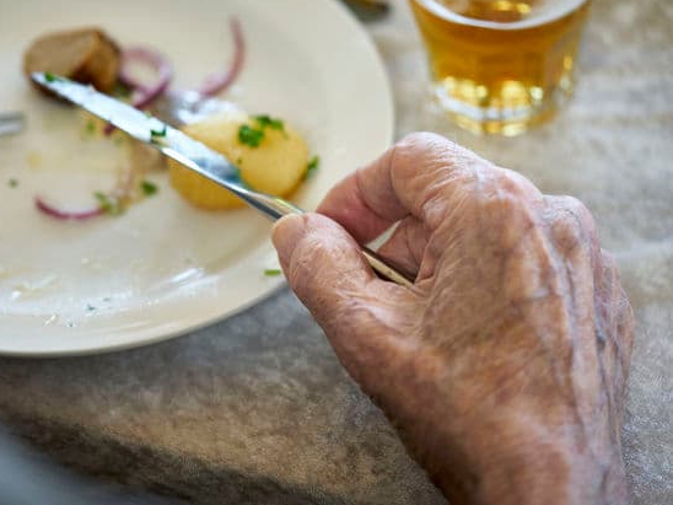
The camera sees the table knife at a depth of 60 cm.
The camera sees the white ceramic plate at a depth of 66 cm.
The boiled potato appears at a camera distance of 61 cm.
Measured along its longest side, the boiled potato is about 6 cm.
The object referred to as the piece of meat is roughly 4 cm long.
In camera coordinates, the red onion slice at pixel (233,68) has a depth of 68 cm.
